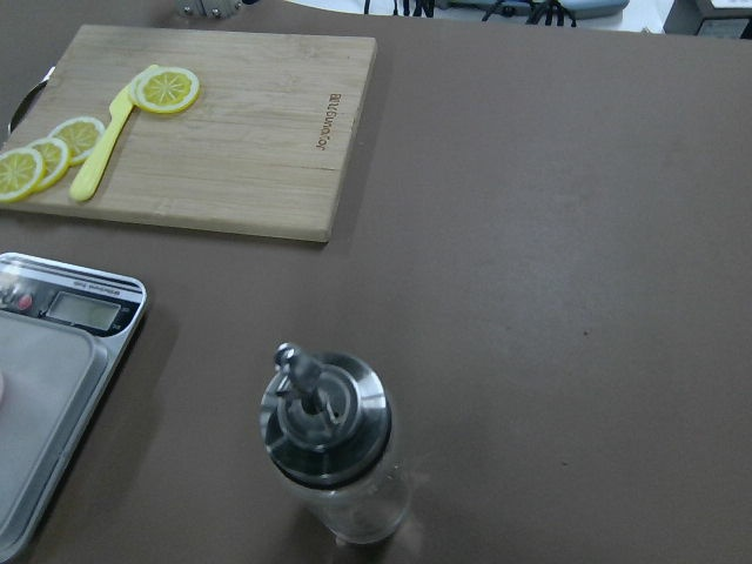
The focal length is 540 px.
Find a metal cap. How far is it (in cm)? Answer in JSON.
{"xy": [341, 425], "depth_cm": 22.6}
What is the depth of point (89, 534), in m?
0.351
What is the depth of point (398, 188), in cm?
47.1
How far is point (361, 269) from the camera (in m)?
0.433
